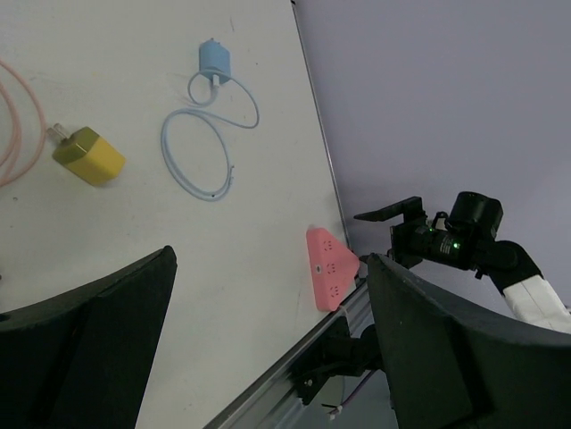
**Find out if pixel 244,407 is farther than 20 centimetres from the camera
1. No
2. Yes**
2. Yes

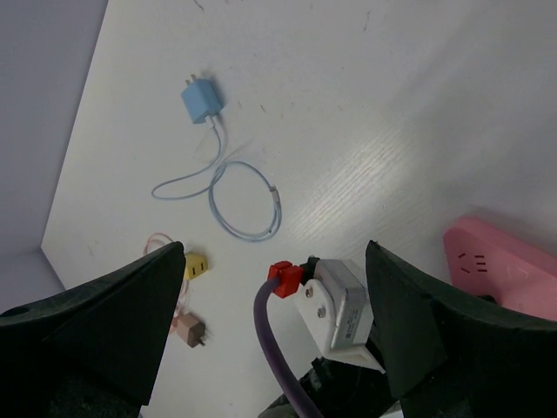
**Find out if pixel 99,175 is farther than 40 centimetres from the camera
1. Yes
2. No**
1. Yes

